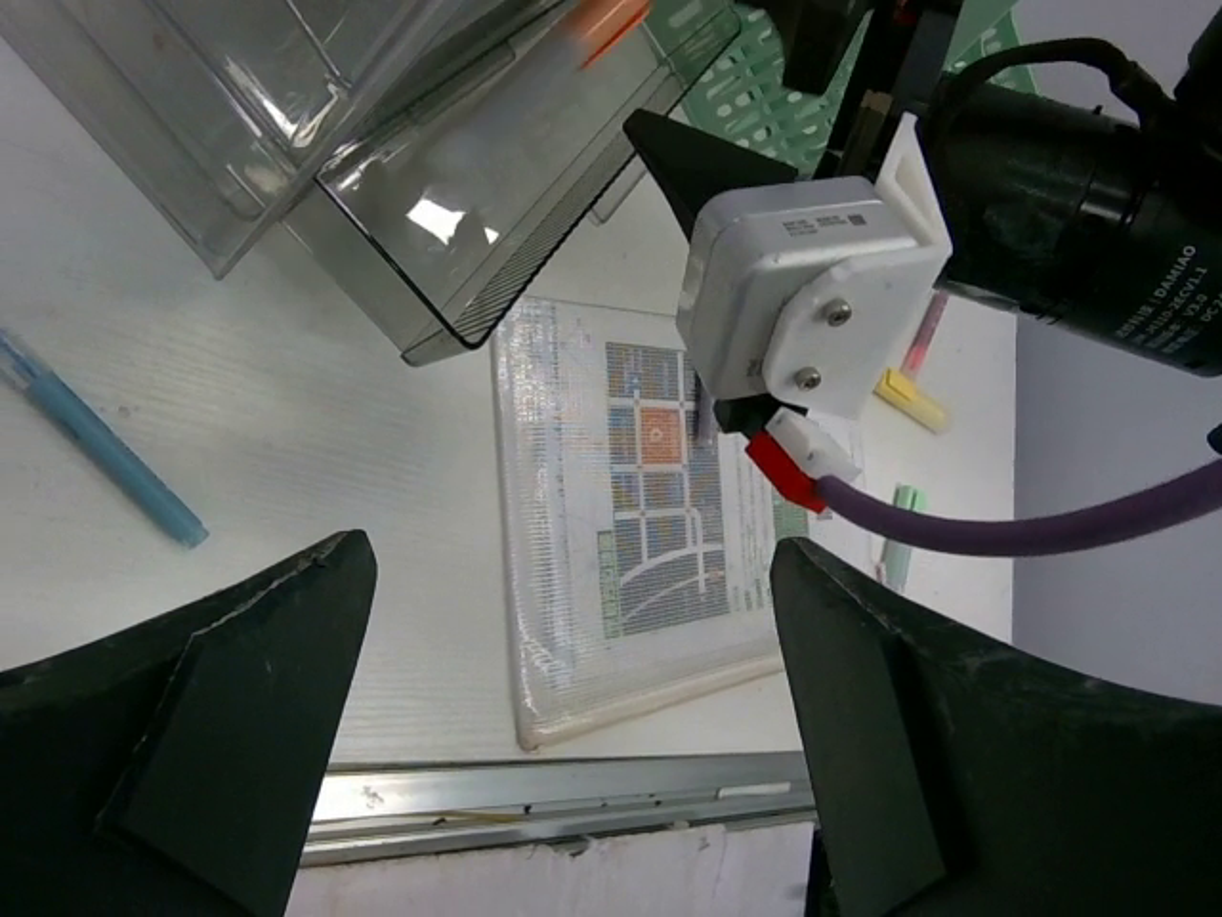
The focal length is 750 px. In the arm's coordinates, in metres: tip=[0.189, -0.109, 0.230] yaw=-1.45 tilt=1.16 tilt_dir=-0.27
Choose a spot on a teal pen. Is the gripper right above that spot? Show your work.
Teal pen: pixel (128, 469)
Where the gripper would land: (250, 555)
Gap right in the image ≈ -0.047 m
Gap up in the image ≈ 0.032 m
Image right, in the arm's axes = (cos(yaw), sin(yaw)) = (cos(-1.45), sin(-1.45)) = (0.121, -0.993)
Image up, in the arm's axes = (-sin(yaw), cos(yaw)) = (0.993, 0.121)
Move = gap right * image right + gap up * image up = -0.047 * (0.121, -0.993) + 0.032 * (0.993, 0.121) = (0.026, 0.051) m
Target = tip + move = (0.189, -0.109) + (0.026, 0.051) = (0.215, -0.058) m
Distance to move = sqrt(0.026^2 + 0.051^2) = 0.057 m
Lined up (within 0.02 m)? 0.057 >= 0.02, so no
